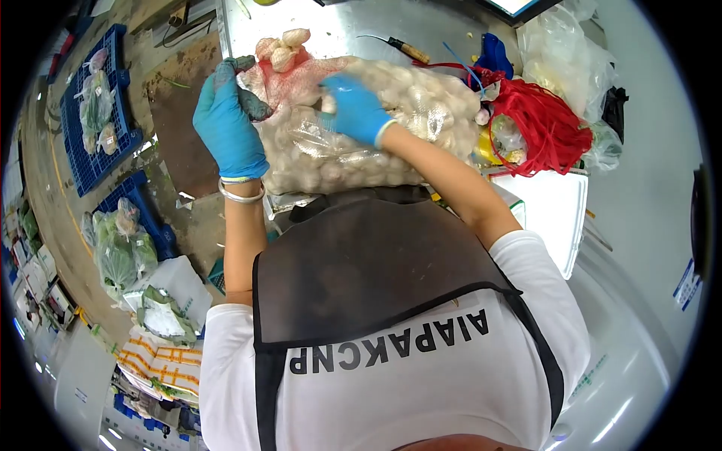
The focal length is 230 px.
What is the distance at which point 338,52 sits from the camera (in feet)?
1.417

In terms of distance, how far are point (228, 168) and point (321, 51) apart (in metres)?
0.411

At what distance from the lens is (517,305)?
16.6 cm

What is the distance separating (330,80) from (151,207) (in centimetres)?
176.6

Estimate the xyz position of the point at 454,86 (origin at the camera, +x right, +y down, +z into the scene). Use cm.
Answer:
(19.8, -27.6, 37.7)

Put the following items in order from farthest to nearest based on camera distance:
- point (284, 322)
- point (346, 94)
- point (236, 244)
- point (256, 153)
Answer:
1. point (346, 94)
2. point (236, 244)
3. point (256, 153)
4. point (284, 322)

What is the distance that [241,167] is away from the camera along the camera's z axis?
21.4 centimetres

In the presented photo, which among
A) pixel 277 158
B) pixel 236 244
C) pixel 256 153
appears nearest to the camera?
pixel 256 153

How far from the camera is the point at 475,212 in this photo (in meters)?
0.326

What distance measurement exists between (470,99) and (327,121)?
0.288 metres

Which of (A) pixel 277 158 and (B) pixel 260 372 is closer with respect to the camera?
(B) pixel 260 372

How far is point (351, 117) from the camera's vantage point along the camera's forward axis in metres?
0.333

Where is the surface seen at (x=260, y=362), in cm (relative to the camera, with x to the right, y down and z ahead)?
(-8.0, 11.6, 15.6)

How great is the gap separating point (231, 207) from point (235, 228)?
0.028 m

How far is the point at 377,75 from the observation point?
365 mm

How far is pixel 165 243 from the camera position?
4.198ft

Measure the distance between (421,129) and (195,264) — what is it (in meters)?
1.867

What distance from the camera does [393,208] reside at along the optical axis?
0.269m

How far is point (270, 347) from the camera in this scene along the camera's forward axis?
0.546ft

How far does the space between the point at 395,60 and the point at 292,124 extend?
310 millimetres

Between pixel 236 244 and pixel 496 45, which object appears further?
pixel 496 45

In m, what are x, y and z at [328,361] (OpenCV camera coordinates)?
(-0.023, 0.111, 0.161)
